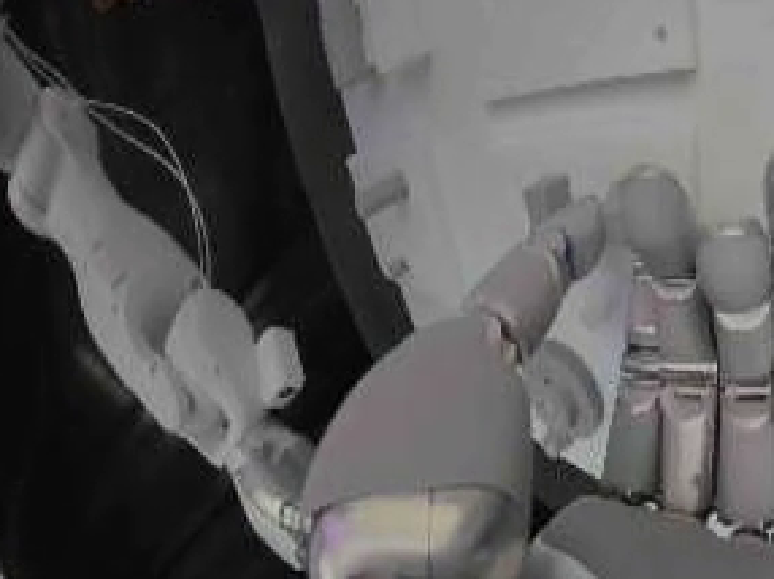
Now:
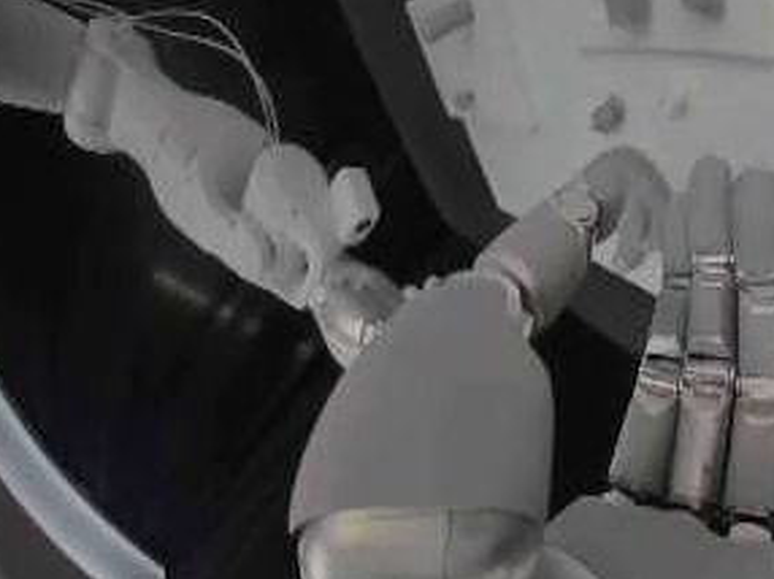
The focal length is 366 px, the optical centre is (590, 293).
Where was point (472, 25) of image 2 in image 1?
[407, 202]
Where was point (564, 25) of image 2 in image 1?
[495, 224]
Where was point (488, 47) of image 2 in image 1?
[423, 228]
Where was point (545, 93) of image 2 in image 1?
[477, 280]
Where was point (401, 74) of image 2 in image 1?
[340, 221]
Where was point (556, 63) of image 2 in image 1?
[487, 256]
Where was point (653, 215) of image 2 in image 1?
[580, 405]
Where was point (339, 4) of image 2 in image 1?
[286, 134]
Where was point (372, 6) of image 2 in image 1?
[316, 148]
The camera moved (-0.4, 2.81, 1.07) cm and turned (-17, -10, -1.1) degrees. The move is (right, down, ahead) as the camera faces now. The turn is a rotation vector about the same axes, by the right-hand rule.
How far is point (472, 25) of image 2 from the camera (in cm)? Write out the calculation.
Match in image 1: (407, 202)
Lens distortion: too large to triangulate
Depth by eye ~ 23.3 cm
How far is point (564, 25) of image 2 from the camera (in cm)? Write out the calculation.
Match in image 1: (495, 224)
Lens distortion: too large to triangulate
Depth by eye ~ 18.8 cm
